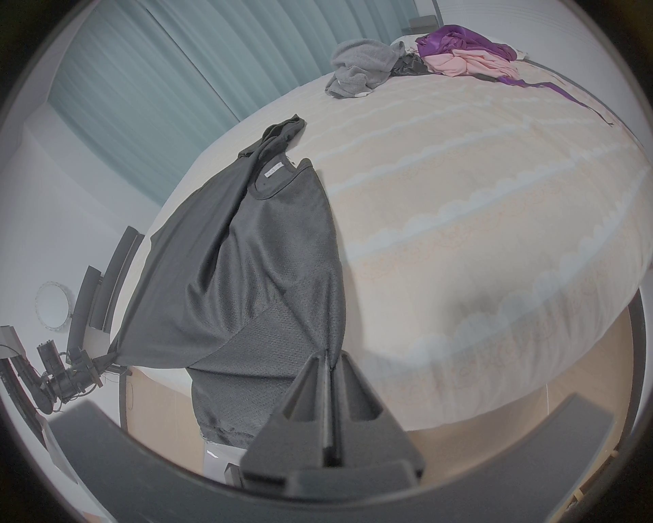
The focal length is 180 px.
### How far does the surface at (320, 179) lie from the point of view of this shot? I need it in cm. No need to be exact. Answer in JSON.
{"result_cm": 18}

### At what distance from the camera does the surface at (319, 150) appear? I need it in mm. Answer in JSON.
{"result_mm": 216}

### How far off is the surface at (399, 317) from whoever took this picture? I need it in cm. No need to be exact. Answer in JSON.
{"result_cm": 9}

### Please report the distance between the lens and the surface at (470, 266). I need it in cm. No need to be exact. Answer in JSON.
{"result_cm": 8}

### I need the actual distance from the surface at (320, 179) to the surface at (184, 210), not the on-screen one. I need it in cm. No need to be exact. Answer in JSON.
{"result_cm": 38}

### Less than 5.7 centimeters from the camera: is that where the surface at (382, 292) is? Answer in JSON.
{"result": false}

